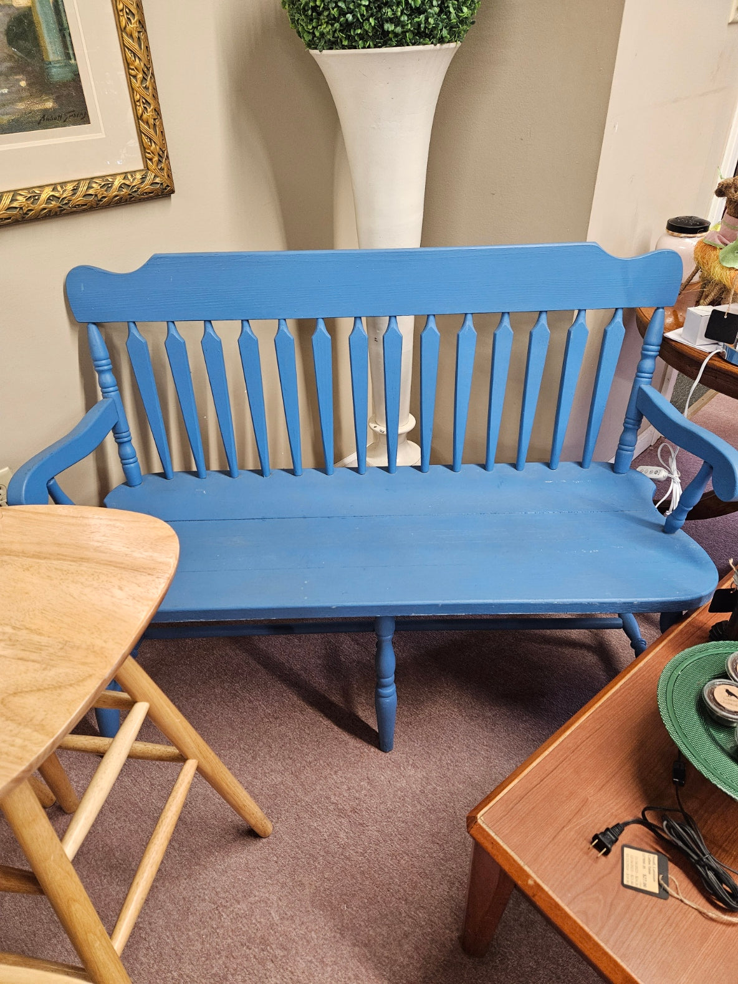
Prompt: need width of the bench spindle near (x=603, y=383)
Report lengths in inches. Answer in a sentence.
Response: The span of the bench spindle near (x=603, y=383) from edge to edge is 1.3 in.

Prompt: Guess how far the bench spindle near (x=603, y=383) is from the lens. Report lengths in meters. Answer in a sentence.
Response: The distance between the lens and the bench spindle near (x=603, y=383) is 1.765 m.

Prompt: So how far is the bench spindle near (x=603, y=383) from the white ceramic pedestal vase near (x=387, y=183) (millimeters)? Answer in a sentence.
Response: The segment joining the bench spindle near (x=603, y=383) and the white ceramic pedestal vase near (x=387, y=183) has a length of 597 mm.

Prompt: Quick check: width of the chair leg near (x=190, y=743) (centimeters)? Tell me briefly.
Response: The chair leg near (x=190, y=743) is approximately 3.9 cm in width.

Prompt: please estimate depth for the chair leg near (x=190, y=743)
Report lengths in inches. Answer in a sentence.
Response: In camera coordinates, the chair leg near (x=190, y=743) has a depth of 55.6 in.

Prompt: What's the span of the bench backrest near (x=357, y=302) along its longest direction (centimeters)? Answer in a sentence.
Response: Physically, the bench backrest near (x=357, y=302) is about 111.4 cm in length.

